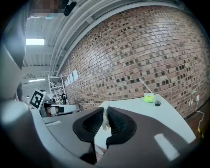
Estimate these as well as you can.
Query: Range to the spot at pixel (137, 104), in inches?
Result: About 16.7 inches
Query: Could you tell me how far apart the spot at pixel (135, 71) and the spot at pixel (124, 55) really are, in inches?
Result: About 10.2 inches
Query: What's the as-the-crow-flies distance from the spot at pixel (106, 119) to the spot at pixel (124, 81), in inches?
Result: About 24.0 inches
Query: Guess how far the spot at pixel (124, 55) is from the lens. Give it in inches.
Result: About 23.2 inches
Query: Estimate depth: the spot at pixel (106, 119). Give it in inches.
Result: About 3.7 inches
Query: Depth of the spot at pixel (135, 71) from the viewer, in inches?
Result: About 21.7 inches
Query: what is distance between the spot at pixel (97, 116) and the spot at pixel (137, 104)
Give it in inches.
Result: About 20.4 inches
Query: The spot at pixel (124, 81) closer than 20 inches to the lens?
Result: No
